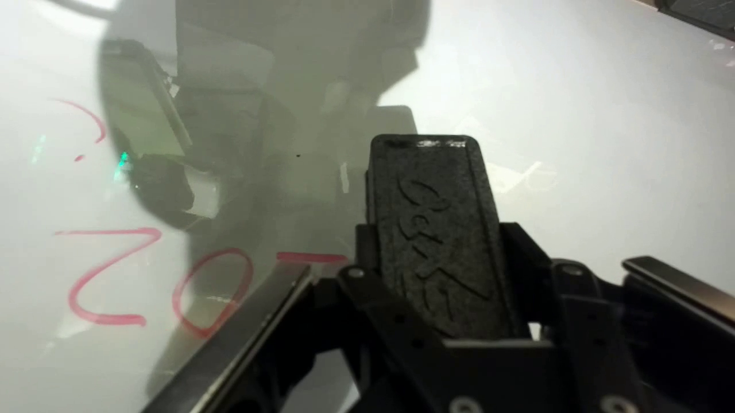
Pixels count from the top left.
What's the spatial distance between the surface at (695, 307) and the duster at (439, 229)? Approximately 0.077 meters.
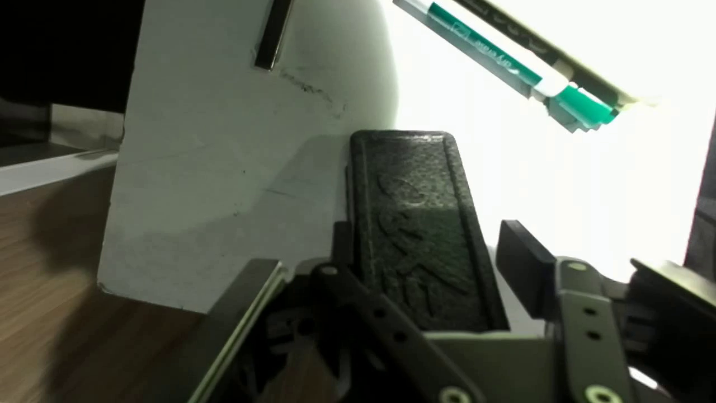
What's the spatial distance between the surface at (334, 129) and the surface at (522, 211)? Approximately 0.108 meters.
